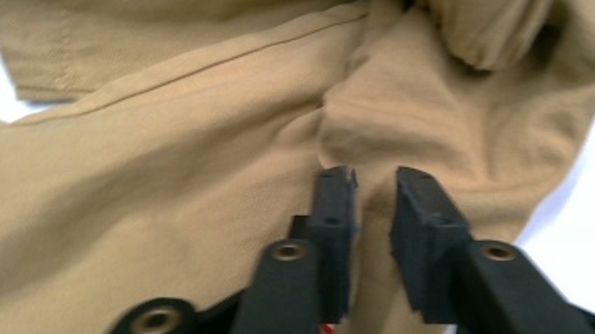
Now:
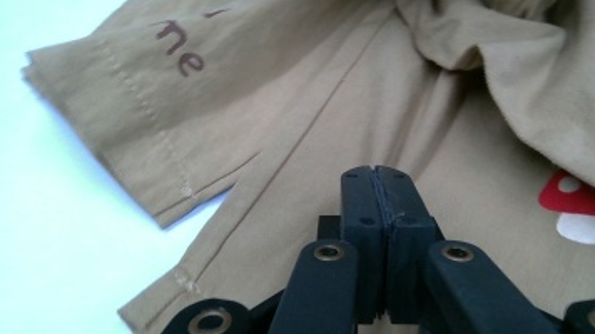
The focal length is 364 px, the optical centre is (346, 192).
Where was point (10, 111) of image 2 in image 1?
out of view
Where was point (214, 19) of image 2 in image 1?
out of view
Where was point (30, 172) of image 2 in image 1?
out of view
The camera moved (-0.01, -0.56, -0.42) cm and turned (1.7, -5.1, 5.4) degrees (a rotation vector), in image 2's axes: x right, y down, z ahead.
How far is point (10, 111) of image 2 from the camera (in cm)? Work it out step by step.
In image 1: out of view, so can't triangulate
Estimated depth: about 15.9 cm
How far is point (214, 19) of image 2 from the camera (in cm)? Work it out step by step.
In image 1: out of view, so can't triangulate
Estimated depth: about 14.5 cm
